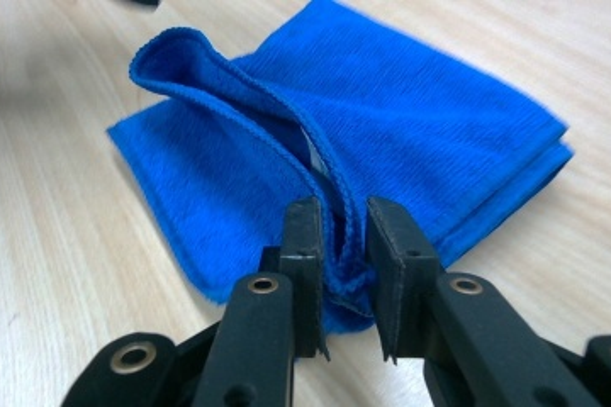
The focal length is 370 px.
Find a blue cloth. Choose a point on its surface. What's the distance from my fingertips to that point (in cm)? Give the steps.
Where the fingertips would meet: pixel (339, 224), depth ≈ 11.2 cm
Blue cloth: pixel (343, 116), depth ≈ 16.8 cm
Forward = object depth - fingertip depth = 16.8 - 11.2 = 5.6 cm
Right of the fingertips ≈ 0.7 cm
Down from the fingertips ≈ -4.6 cm
Total distance = sqrt(forward^2 + right^2 + down^2) = sqrt(5.6^2 + 0.7^2 + (-4.6)^2) = 7.3 cm
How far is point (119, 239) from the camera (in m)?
0.161
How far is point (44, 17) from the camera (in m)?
0.282
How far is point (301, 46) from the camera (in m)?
0.191
